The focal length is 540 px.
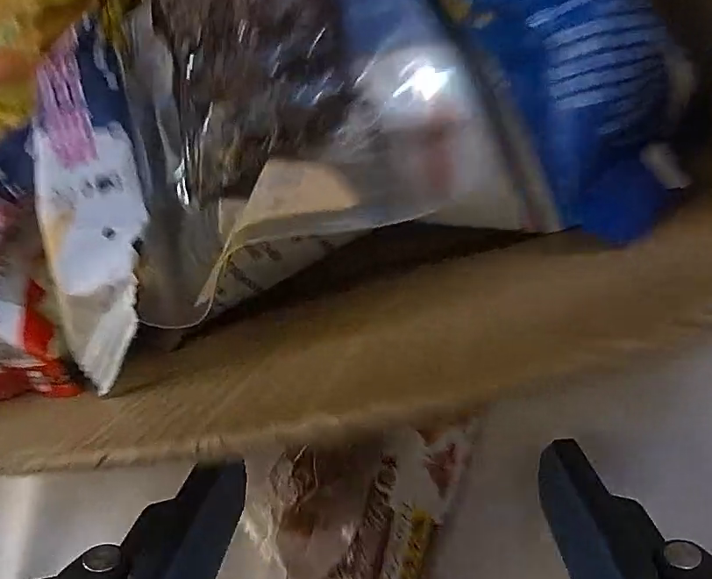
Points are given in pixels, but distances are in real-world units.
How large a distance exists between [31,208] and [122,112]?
0.029 meters

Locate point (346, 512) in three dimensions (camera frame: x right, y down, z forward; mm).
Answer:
(-3, 55, 125)

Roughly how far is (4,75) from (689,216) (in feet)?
0.544

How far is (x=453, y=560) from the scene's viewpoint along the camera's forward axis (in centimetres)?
11.7

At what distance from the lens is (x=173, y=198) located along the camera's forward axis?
0.096 metres

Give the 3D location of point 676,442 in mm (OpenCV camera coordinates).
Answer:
(71, 34, 102)

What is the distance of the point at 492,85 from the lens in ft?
0.310

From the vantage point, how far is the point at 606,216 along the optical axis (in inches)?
3.15

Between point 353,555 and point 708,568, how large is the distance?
0.279 ft

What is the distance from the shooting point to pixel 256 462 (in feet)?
0.477

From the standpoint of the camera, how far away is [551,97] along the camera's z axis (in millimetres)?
77

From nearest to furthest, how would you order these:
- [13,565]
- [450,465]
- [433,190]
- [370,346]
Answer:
1. [370,346]
2. [433,190]
3. [450,465]
4. [13,565]

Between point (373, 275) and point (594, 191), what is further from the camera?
point (373, 275)

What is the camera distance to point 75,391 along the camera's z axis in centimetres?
10.7

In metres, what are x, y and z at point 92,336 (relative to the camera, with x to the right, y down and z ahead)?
(-0.047, 0.008, 0.088)

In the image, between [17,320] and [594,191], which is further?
[17,320]

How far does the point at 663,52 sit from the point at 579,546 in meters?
0.088

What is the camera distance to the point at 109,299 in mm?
83

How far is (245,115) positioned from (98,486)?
14.9 cm

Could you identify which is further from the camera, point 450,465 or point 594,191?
point 450,465

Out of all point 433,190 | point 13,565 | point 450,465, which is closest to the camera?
point 433,190

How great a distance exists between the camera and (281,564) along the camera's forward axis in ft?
0.444
